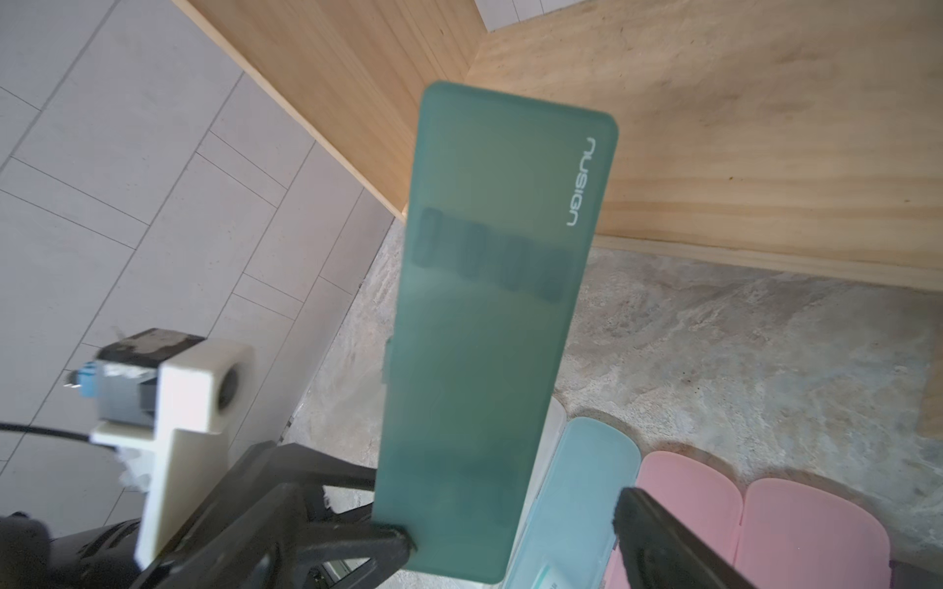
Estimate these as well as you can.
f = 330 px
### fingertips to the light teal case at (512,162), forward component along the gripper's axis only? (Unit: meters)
0.067

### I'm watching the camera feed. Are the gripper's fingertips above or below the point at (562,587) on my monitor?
above

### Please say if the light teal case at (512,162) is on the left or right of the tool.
right

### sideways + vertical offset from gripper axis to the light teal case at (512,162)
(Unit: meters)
0.019 right; 0.080 up

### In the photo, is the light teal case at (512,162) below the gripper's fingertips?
no

